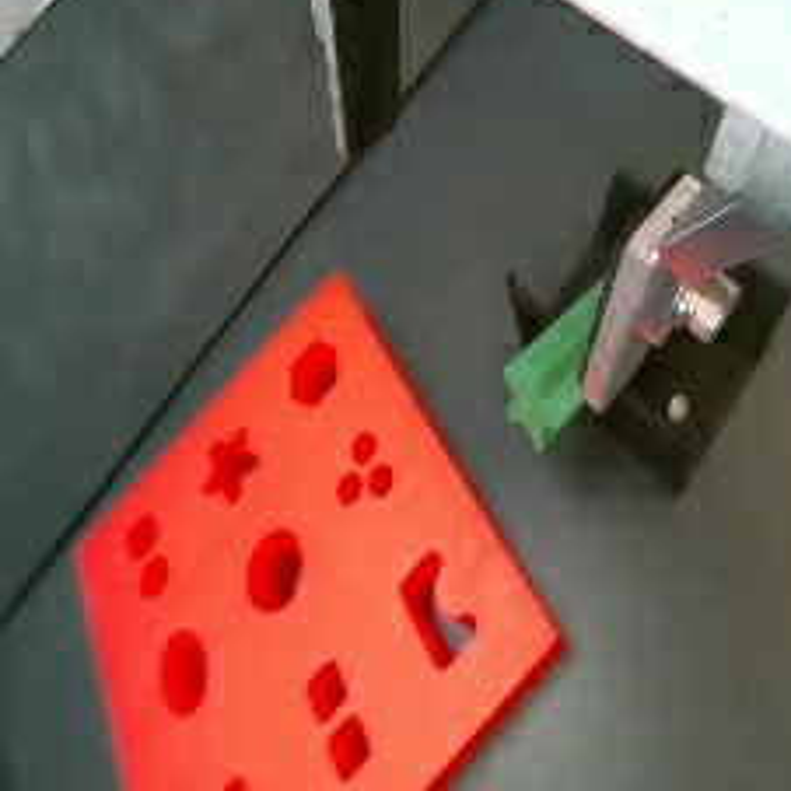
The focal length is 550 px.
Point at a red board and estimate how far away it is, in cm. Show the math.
Pixel: (306, 586)
Edges: (108, 700), (464, 484)
Apparent size = sqrt((464 - 108)^2 + (700 - 484)^2) = 416 px
Real size ≈ 23.8 cm
Distance from the camera = focal length * real size / apparent size = 550 * 23.8 / 416 = 31.5 cm
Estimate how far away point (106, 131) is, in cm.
41.6
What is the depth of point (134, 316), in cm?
43.6
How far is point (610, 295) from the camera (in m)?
0.114
